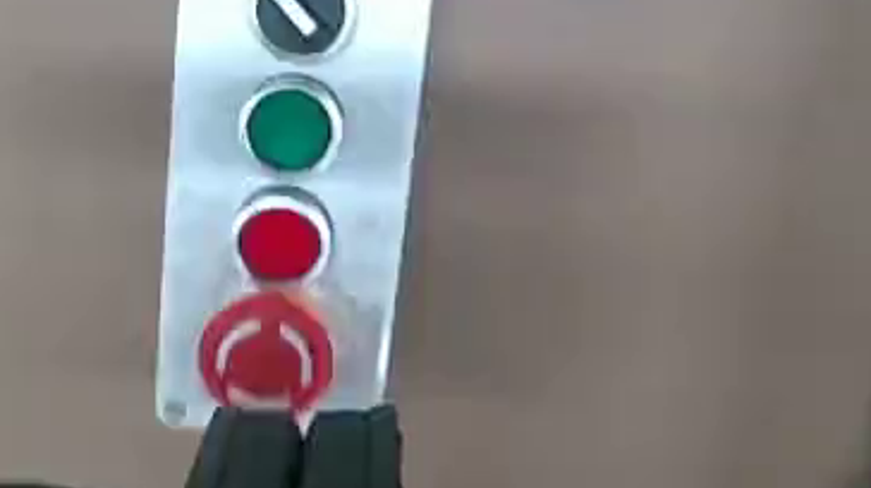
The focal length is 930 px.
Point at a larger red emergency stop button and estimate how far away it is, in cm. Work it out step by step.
Position in the image: (264, 355)
Edges: (199, 351), (331, 351)
Size in pixels = 331 − 199 = 132 px
Actual size ≈ 3.7 cm
Depth = focal length × actual size ÷ size in pixels = 930 × 3.7 ÷ 132 = 26.1 cm
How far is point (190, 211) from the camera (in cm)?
27.3
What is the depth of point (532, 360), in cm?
35.5
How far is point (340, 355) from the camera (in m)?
0.281
